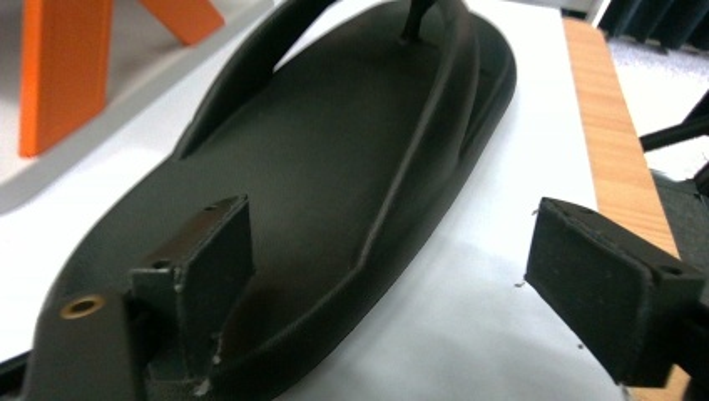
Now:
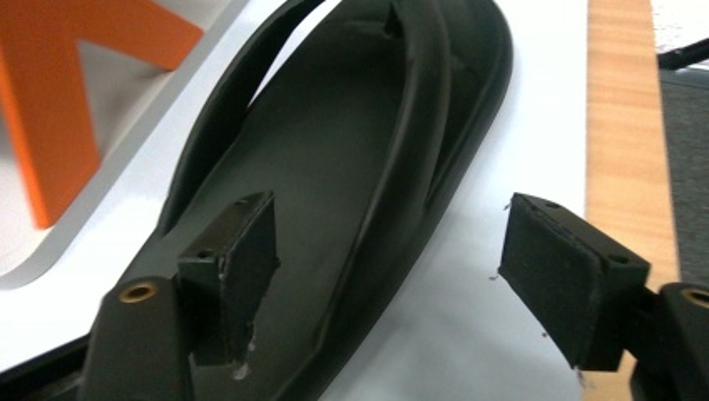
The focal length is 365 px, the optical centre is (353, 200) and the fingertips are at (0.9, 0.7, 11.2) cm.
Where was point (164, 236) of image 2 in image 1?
[181, 160]
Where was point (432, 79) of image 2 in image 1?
[466, 54]
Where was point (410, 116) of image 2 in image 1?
[448, 79]
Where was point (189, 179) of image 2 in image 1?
[212, 115]
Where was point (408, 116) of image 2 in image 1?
[447, 78]
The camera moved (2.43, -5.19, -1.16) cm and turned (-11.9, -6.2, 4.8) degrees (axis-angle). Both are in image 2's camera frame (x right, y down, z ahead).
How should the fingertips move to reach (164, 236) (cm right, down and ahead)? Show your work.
Same point in image 1: (181, 160)
Lens distortion: small
Without the rotation = (181, 160) rotated by (11.9, 6.2, -4.8) degrees = (215, 97)
Disparity in y = 97 − 236 = -139 px
Pixels from centre = 97 − 200 = -103 px
Depth = (focal length × move down − pixels from centre × move ahead) / disparity = (365 × (-5.19) − (-103) × (-1.16)) / (-139) = (-1894.35 − 119.48) / (-139) = -2013.83 / (-139) = 14.5 cm
Right of the camera = (x − centre x) × depth / focal length = (164 − 353) × 14.5 / 365 = -7.5 cm
Down from the camera = (y − centre y) × depth / focal length = (236 − 200) × 14.5 / 365 = 1.4 cm
From the fingertips = (right, down, depth) − fingertips = (-7.5, 1.4, 14.5) − (0.9, 0.7, 11.2) = (-8.4, 0.7, 3.3) cm
Between the fingers? no
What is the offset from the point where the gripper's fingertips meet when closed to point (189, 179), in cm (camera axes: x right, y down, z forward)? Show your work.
Same point in image 1: (212, 115)
Lens distortion: small
Without the rotation = (212, 115) rotated by (11.9, 6.2, -4.8) degrees = (238, 46)
Disparity in y = 46 − 179 = -133 px
Pixels from centre = 46 − 200 = -154 px
Depth = (focal length × move down − pixels from centre × move ahead) / disparity = (365 × (-5.19) − (-154) × (-1.16)) / (-133) = (-1894.35 − 178.64) / (-133) = -2072.99 / (-133) = 15.6 cm
Right of the camera = (x − centre x) × depth / focal length = (189 − 353) × 15.6 / 365 = -7.0 cm
Down from the camera = (y − centre y) × depth / focal length = (179 − 200) × 15.6 / 365 = -0.9 cm
From the fingertips = (right, down, depth) − fingertips = (-7.0, -0.9, 15.6) − (0.9, 0.7, 11.2) = (-7.9, -1.6, 4.4) cm
Between the fingers? no
